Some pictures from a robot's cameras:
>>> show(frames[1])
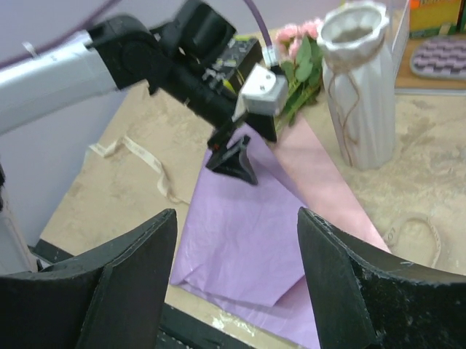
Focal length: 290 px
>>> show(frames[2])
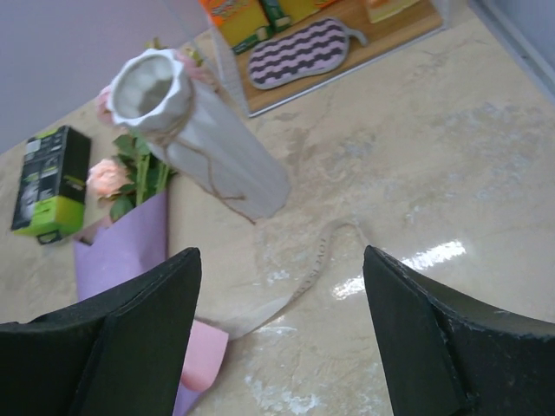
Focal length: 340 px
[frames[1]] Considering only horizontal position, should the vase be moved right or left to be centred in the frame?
left
